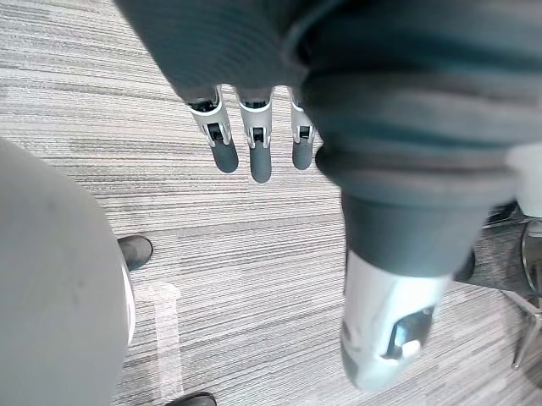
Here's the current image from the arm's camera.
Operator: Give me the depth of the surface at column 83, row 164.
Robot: About 16.8 inches.
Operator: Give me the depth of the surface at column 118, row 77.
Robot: About 18.3 inches.
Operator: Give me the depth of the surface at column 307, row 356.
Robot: About 22.4 inches.
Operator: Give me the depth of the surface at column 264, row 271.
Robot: About 21.2 inches.
